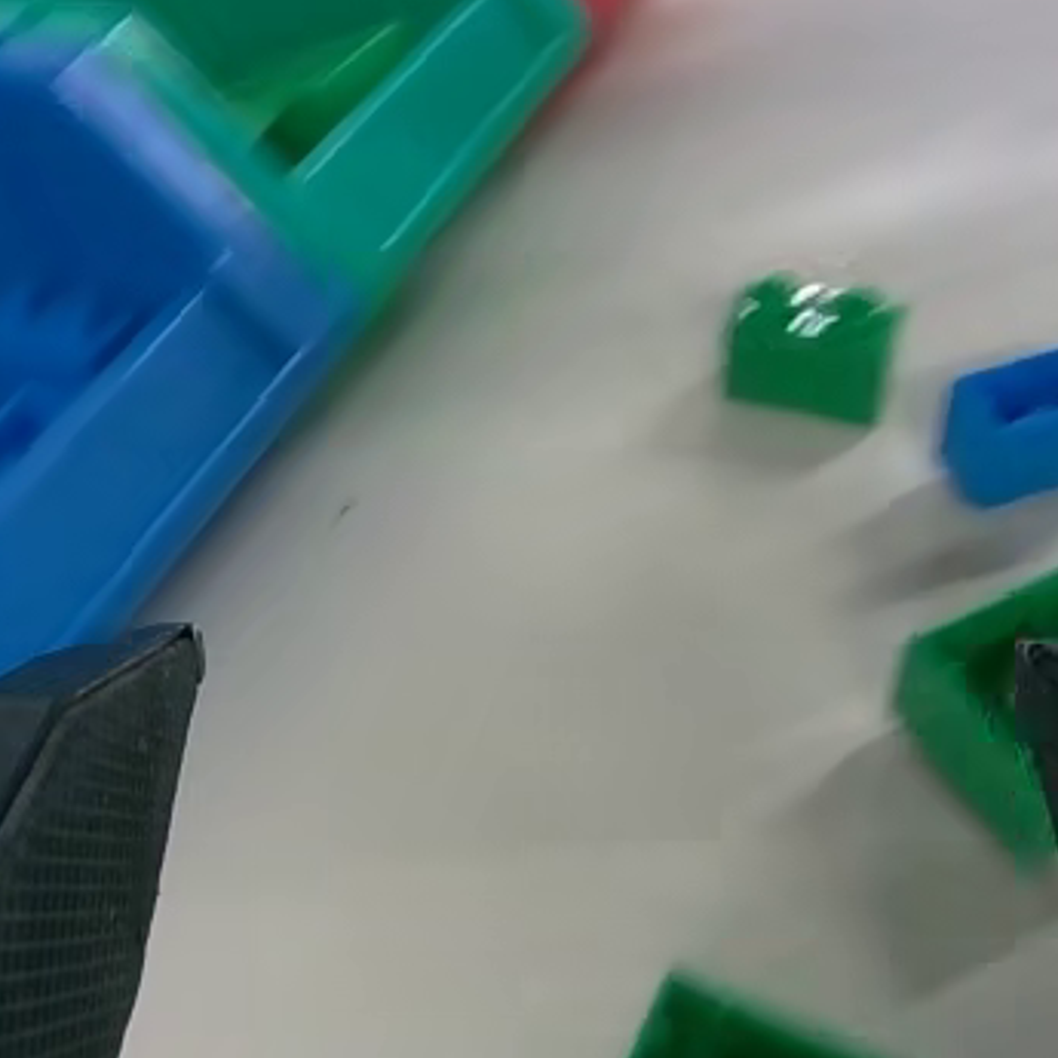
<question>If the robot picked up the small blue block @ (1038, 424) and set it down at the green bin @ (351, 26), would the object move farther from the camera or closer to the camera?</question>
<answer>farther</answer>
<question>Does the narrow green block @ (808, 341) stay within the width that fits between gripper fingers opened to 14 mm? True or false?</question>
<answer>False</answer>
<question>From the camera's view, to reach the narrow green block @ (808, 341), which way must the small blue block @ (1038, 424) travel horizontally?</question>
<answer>left</answer>
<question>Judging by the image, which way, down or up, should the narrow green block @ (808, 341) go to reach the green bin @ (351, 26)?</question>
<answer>up</answer>
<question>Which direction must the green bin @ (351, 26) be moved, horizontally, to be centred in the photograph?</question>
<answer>right</answer>
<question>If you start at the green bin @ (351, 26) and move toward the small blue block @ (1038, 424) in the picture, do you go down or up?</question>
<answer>down</answer>
